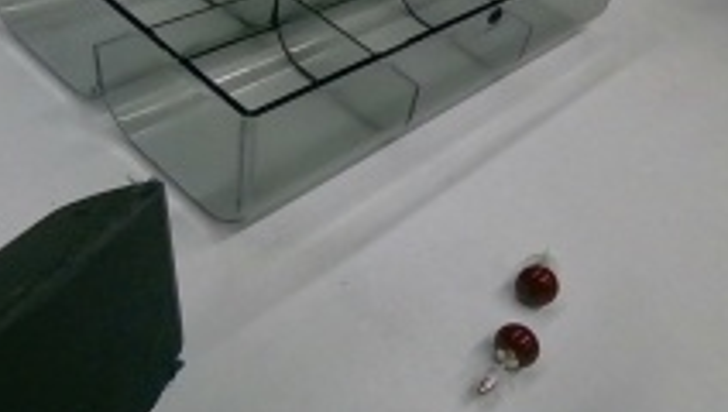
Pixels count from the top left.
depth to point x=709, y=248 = 8.8in
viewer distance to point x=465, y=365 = 7.2in
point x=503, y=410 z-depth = 7.0in
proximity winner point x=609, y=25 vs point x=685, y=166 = point x=685, y=166
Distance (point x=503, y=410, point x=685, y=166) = 4.9in
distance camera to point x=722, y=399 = 7.3in
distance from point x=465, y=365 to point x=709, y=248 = 3.7in
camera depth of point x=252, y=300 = 7.4in
